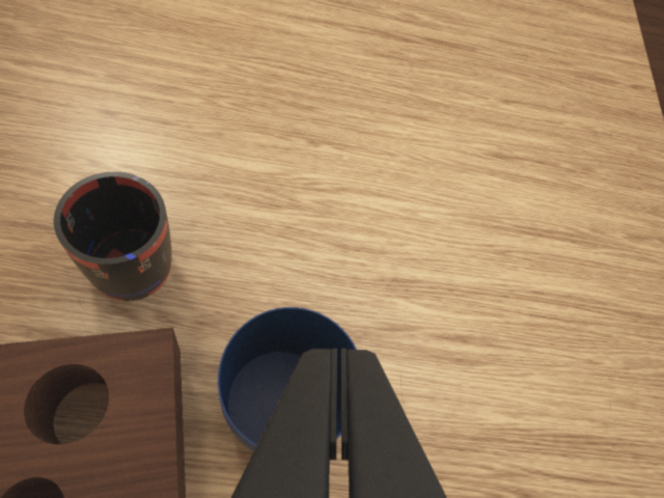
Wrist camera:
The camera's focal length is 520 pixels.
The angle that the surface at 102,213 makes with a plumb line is 3 degrees.
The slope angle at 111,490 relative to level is 0 degrees.
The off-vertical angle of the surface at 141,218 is 4 degrees.
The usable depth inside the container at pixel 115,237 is 8.1 cm.
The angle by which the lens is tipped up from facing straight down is 28 degrees.
